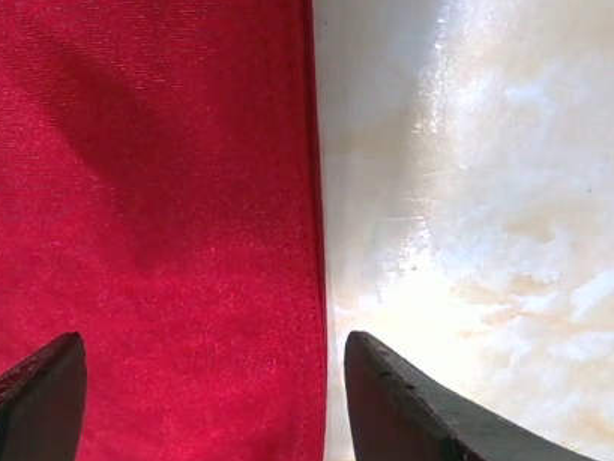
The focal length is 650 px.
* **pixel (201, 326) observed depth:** 17.3 centimetres
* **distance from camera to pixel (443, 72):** 12.7 centimetres
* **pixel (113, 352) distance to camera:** 18.0 centimetres
